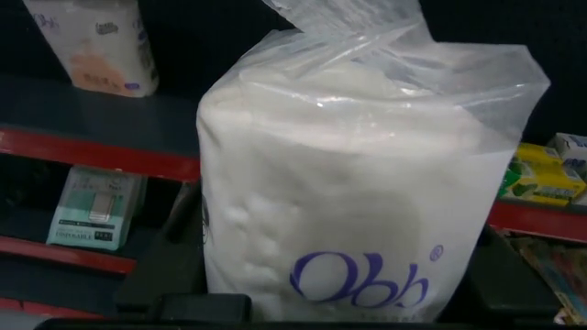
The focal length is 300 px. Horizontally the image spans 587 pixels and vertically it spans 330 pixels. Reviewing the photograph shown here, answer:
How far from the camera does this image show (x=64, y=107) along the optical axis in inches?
19.98

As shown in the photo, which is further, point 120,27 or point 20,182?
point 20,182

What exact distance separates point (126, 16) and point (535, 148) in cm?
63.9

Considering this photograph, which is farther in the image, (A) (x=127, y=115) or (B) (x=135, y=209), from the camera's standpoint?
(B) (x=135, y=209)

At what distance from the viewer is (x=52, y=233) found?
752 mm

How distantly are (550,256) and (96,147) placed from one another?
1.056 meters

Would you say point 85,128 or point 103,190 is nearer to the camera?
point 85,128

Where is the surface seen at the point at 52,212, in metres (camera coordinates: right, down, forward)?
(-0.675, 0.127, 0.837)

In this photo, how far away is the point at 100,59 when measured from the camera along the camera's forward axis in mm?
485

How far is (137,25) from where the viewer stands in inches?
18.19

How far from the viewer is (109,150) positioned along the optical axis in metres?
0.450

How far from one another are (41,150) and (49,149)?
0.054 feet

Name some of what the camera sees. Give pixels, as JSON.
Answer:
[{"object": "bagged pack", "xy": [348, 165]}]

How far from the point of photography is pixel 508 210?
40.1 cm

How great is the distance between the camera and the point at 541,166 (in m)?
0.398

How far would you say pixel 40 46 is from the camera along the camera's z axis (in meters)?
0.549

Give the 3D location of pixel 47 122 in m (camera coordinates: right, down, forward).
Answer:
(-0.396, -0.073, 0.479)

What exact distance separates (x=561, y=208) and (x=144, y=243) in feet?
2.821
